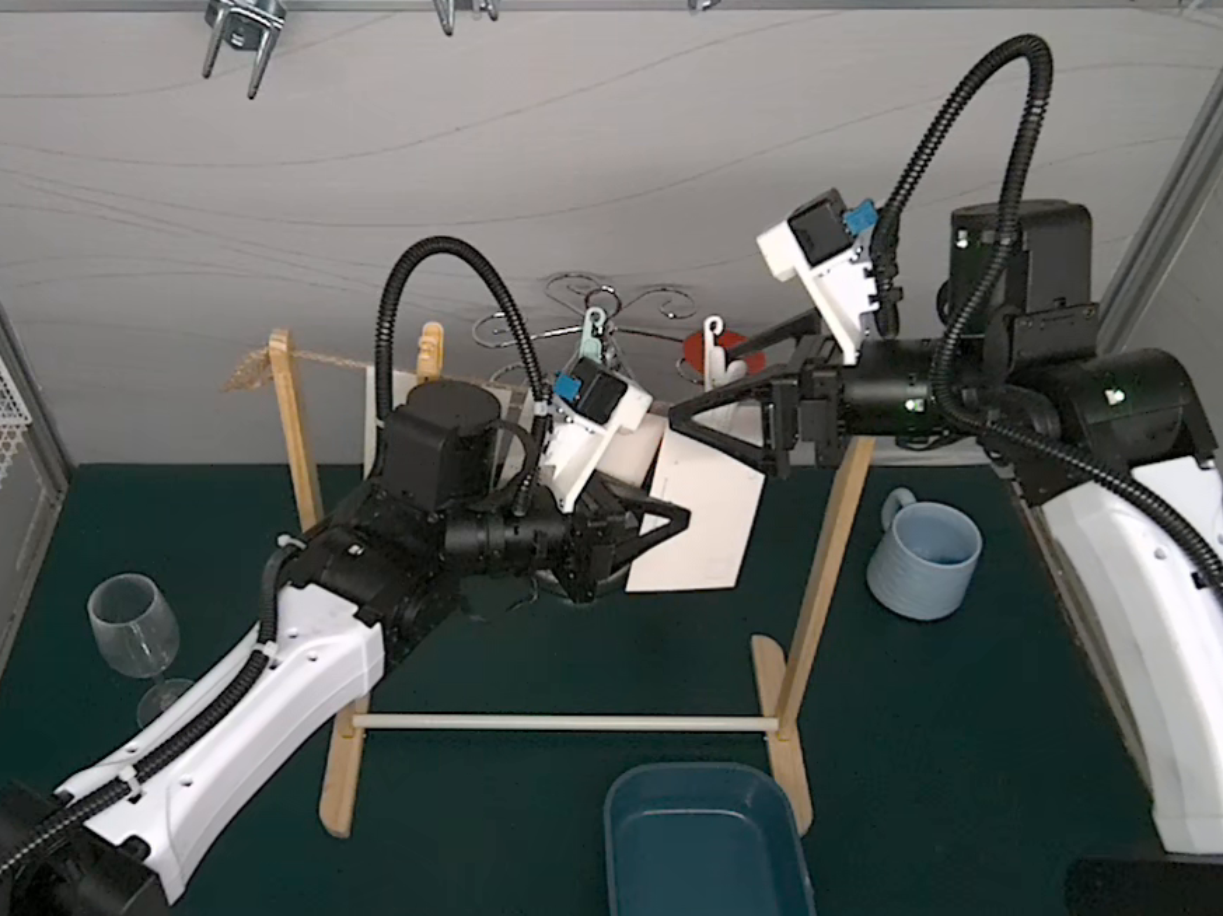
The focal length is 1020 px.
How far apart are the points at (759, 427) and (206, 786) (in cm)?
35.9
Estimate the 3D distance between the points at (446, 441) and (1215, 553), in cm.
38.1
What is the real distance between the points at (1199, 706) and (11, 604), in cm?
111.1
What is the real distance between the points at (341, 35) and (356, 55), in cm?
2.0
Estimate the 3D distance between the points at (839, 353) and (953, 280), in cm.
6.9
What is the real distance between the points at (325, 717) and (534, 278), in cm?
61.8
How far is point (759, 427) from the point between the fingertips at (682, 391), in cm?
8.7
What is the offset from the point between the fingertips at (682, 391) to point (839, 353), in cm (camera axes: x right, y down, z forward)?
7.7, -0.8, -7.8
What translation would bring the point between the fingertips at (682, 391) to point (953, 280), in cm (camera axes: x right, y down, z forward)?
12.6, -4.0, -11.5
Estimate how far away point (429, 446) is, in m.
0.58
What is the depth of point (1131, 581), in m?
0.48
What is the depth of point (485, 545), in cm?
64.8
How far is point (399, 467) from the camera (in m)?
0.60
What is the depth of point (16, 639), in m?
1.06
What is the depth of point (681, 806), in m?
0.94
